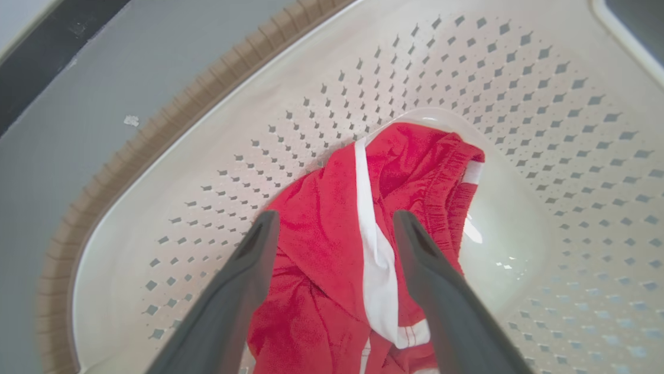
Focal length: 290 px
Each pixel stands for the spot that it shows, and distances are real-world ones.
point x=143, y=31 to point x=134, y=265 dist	9 in.
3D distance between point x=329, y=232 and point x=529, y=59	5 in.
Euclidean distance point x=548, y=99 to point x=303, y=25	5 in.
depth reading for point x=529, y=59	5 in.
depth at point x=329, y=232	6 in.
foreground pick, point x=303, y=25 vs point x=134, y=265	Point x=303, y=25.
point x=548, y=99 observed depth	5 in.
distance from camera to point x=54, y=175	10 in.
